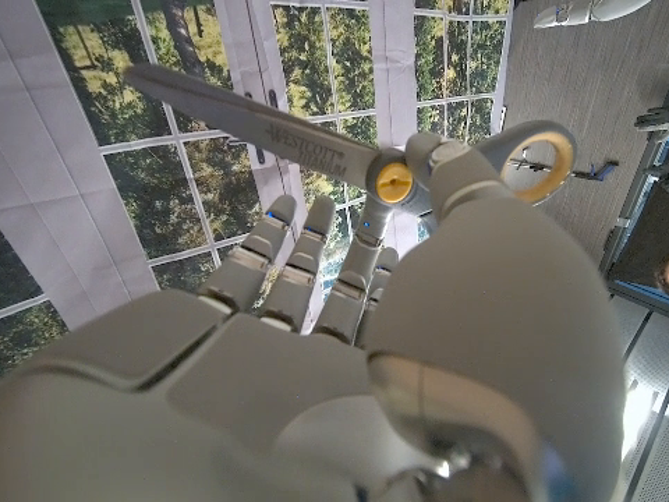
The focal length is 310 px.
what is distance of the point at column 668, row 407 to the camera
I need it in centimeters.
Approx. 121.3 cm
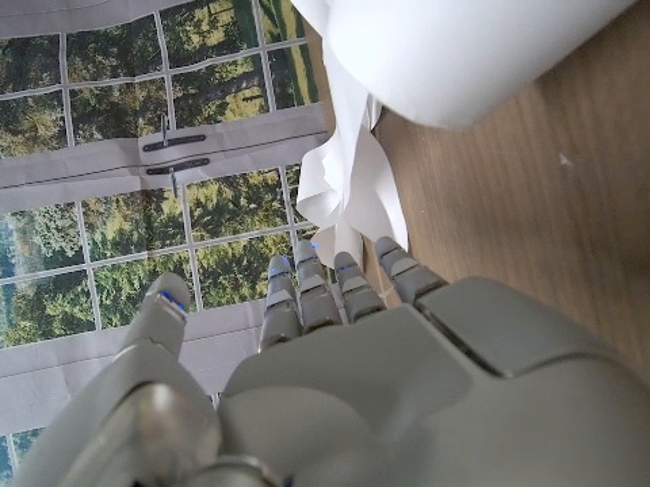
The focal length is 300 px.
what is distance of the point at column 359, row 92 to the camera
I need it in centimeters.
Approx. 16.1 cm
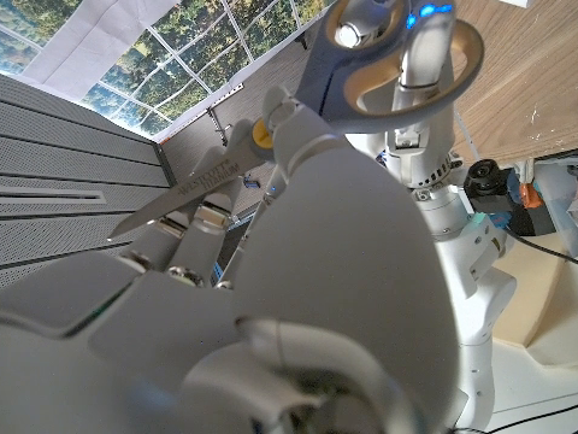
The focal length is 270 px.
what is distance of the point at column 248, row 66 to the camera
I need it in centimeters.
Approx. 107.2 cm
